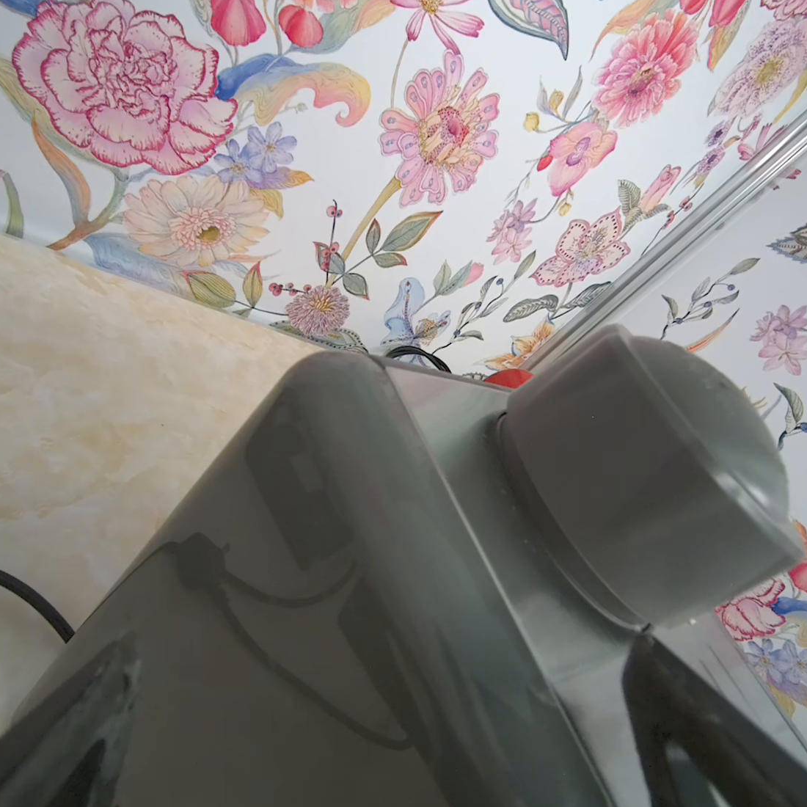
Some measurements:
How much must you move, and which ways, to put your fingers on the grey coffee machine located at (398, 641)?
0.2 cm to the right, 1.1 cm up, 0.3 cm back
